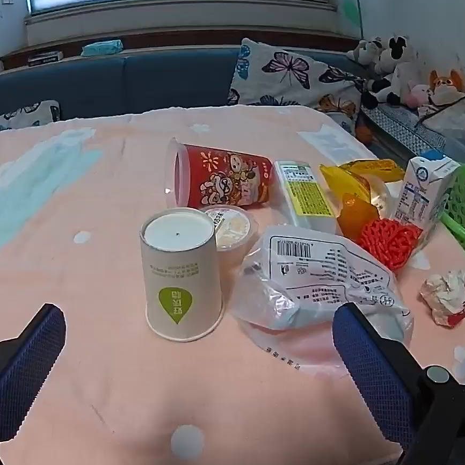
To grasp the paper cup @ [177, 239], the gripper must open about 0.053 m.
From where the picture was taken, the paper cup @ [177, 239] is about 0.221 m away.
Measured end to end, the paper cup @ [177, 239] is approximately 0.103 m.
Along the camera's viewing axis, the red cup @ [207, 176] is 0.338 m out.
